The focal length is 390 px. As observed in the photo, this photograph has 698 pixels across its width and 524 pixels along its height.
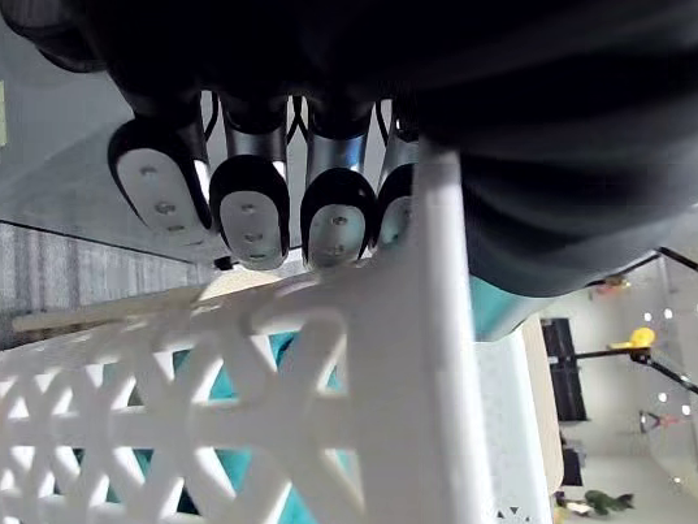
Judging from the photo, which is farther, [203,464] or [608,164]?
[203,464]

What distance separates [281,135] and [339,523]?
90 mm

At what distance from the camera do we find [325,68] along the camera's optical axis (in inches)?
2.63

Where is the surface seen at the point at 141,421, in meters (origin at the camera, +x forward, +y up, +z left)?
(0.108, -0.045, 0.058)

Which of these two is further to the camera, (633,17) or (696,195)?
(696,195)

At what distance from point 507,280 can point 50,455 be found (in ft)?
0.515

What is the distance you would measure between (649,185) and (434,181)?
1.38 inches

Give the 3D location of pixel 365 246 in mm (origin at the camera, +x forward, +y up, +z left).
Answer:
(103, 4, -4)

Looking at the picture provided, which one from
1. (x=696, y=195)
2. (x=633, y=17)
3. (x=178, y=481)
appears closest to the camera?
(x=633, y=17)

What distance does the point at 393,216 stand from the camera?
0.091 metres

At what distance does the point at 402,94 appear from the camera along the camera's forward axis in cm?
6.4

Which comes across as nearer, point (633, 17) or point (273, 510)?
point (633, 17)

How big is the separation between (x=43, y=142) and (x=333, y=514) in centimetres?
59.0

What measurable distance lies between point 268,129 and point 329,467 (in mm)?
79

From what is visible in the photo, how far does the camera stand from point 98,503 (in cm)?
11.3

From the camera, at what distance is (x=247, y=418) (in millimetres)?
85

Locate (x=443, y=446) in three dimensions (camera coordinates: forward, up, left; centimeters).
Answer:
(6.3, -3.0, -1.5)

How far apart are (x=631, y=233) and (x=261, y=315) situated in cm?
7.5

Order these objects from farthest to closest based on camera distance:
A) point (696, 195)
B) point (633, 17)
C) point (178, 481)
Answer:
point (178, 481)
point (696, 195)
point (633, 17)

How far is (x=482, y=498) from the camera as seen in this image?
0.062 m

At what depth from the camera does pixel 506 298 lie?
0.155 m

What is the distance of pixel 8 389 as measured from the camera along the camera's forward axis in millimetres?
144

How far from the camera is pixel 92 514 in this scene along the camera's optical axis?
0.113 meters
